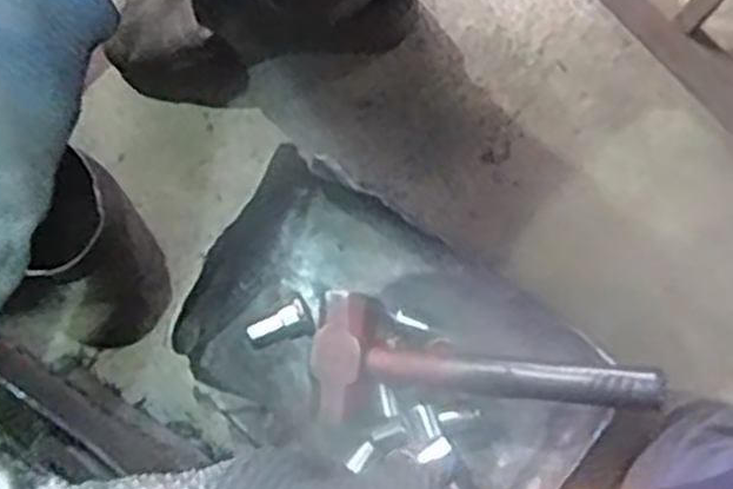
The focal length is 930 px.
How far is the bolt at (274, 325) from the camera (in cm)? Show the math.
Edge pixels: (250, 340), (306, 306)
Actual span parallel to the image plane ≈ 5.2 cm
Apparent span = √((306 − 250)² + (340 − 306)²) = 66 px
Distance from the camera = focal length × actual span ÷ apparent span = 930 × 5.2 ÷ 66 = 73.3 cm
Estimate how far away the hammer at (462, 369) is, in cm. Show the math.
Edge pixels: (320, 389), (663, 374)
Actual span parallel to the image plane ≈ 25.3 cm
Apparent span = √((663 − 320)² + (389 − 374)²) = 343 px
Distance from the camera = focal length × actual span ÷ apparent span = 930 × 25.3 ÷ 343 = 68.6 cm
